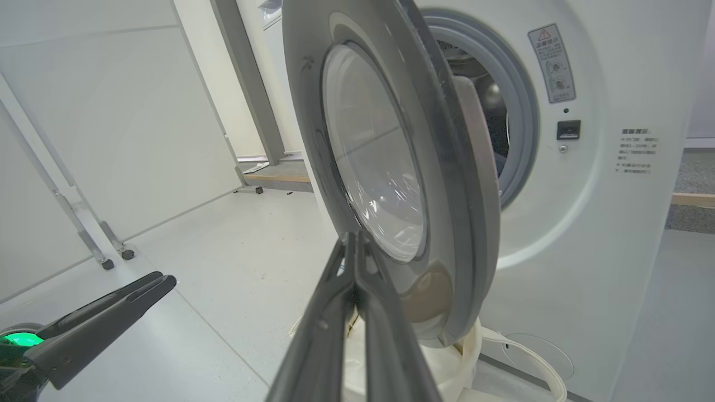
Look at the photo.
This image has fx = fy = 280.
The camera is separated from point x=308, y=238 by 1251 millimeters.
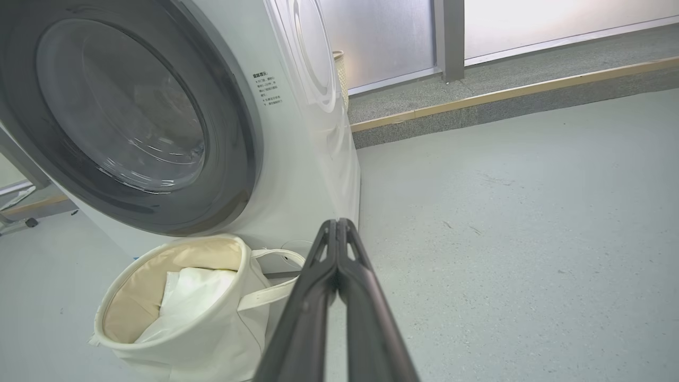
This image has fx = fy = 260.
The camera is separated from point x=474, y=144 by 939 millimeters.
